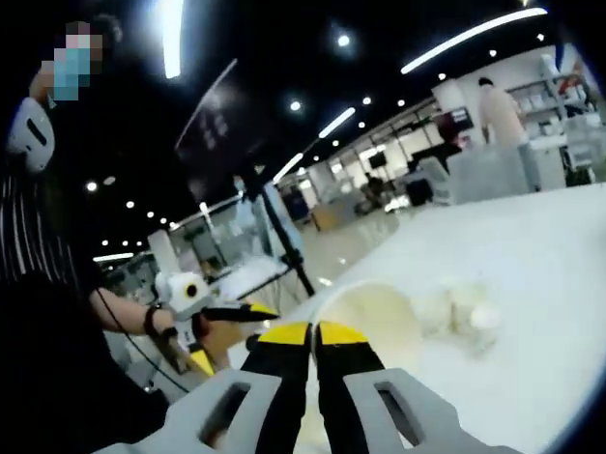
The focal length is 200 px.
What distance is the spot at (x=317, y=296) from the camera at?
71.0cm.
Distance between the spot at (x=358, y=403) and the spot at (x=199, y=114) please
88.8cm.
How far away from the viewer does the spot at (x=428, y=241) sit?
69.1cm.
